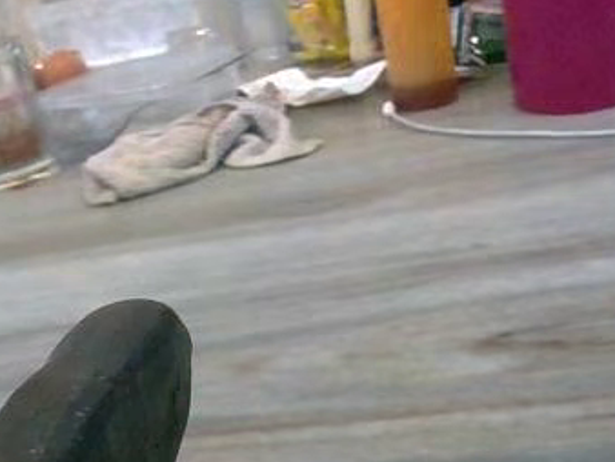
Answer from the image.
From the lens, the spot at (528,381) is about 9 inches away.
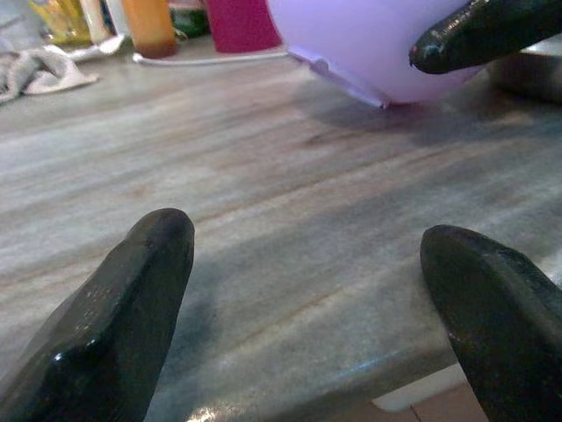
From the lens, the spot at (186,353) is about 3 inches away.
